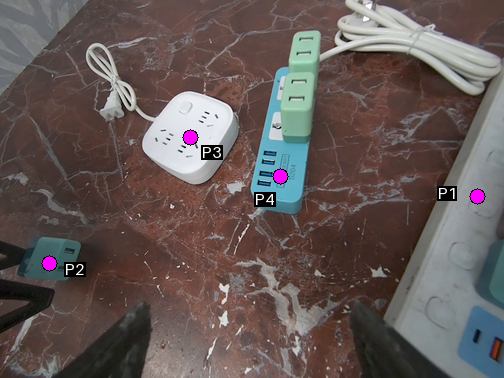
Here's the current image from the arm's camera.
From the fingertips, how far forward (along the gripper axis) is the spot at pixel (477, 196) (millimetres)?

82 millimetres.

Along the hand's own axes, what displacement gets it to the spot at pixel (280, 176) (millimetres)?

34 millimetres to the right, 6 millimetres up, 126 millimetres forward.

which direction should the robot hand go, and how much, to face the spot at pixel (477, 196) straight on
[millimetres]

180 millimetres to the right, 10 millimetres up.

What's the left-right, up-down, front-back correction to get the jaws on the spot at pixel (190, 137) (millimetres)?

63 millimetres to the left, 27 millimetres up, 185 millimetres forward.

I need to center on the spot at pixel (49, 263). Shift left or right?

Left.

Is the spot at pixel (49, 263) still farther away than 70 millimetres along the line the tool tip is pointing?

Yes.

